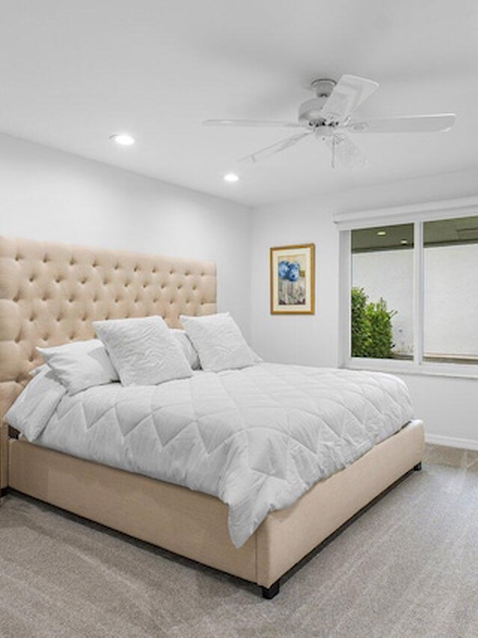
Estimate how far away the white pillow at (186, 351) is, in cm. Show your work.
Opposite edges: (175, 328), (199, 370)
True span: about 37.9 cm
Apparent span = sqrt((199 - 175)^2 + (370 - 328)^2) = 48 px
Focal length: about 490 px
Distance = focal length * true span / apparent span = 490 * 37.9 / 48 = 386.9 cm
